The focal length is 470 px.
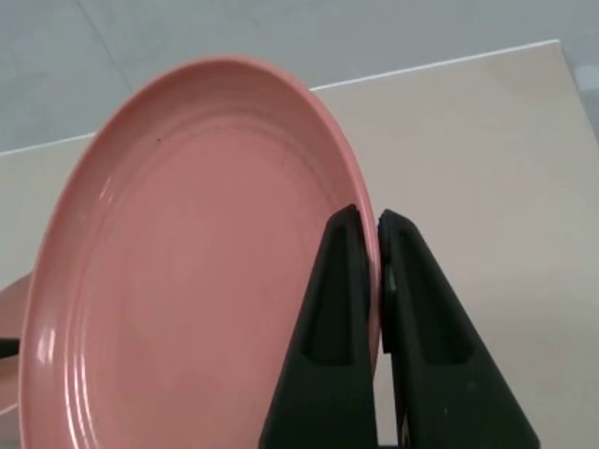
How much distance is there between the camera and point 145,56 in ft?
2.381

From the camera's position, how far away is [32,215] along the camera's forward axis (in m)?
0.668

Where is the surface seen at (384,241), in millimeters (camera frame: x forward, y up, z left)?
(107, -4, -19)

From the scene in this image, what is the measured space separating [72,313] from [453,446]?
0.170 metres

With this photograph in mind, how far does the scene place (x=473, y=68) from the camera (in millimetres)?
538

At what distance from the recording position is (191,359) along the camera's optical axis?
161 millimetres

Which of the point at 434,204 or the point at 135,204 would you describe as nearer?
the point at 135,204

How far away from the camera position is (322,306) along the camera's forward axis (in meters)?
0.090

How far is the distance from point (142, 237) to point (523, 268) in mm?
247

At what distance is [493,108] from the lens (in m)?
0.464

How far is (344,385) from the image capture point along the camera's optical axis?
0.073 m

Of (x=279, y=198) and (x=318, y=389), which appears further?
(x=279, y=198)

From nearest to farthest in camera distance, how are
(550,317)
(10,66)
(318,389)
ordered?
(318,389), (550,317), (10,66)

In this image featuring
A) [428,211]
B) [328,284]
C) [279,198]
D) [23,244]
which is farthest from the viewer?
[23,244]

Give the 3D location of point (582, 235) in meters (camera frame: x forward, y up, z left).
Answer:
(0.309, -0.008, -0.196)

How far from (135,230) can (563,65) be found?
0.478m

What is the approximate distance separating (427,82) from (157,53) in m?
0.406

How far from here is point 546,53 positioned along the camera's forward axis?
19.81 inches

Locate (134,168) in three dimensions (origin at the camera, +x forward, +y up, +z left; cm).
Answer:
(18.5, 2.1, 6.3)

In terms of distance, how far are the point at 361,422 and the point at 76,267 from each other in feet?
0.526

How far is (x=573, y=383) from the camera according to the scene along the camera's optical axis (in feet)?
0.788

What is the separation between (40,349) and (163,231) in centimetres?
6.8

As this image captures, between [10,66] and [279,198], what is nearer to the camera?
[279,198]
